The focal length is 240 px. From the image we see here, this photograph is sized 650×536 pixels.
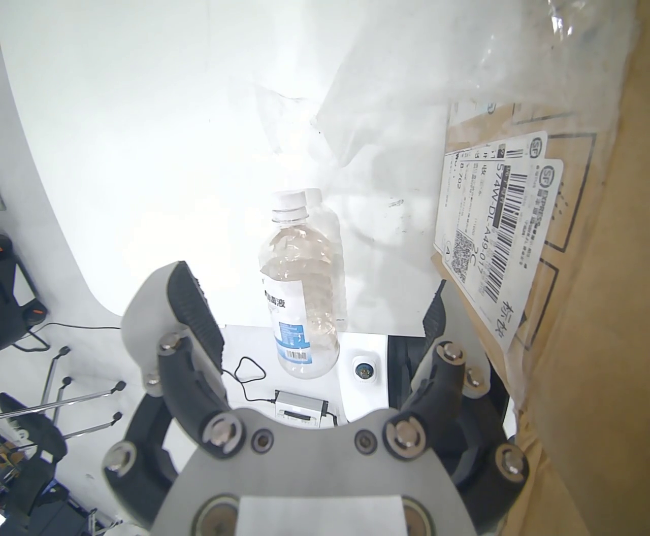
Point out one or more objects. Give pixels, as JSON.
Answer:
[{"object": "clear bottle", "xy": [296, 274]}]

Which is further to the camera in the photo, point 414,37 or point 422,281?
point 422,281

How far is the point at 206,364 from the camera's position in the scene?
7.9 cm

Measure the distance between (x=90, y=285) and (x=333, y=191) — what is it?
1.260 feet

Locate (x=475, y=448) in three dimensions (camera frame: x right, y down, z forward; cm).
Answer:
(4.6, 5.1, 6.6)

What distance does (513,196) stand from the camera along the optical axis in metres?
0.100

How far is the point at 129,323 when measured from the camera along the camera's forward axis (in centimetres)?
8.4

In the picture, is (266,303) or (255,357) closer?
(266,303)

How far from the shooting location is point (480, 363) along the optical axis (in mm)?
81

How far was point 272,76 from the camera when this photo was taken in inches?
7.70

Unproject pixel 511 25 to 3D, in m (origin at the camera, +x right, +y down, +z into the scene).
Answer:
(0.130, -0.164, 0.141)

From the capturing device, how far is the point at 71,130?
250 mm

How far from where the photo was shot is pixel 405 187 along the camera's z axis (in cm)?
21.1

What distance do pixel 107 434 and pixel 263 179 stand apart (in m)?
2.679

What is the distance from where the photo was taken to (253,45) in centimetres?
18.9

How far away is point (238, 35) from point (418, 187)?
0.644 feet

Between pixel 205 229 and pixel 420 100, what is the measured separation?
23.8 centimetres

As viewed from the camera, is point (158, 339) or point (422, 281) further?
point (422, 281)
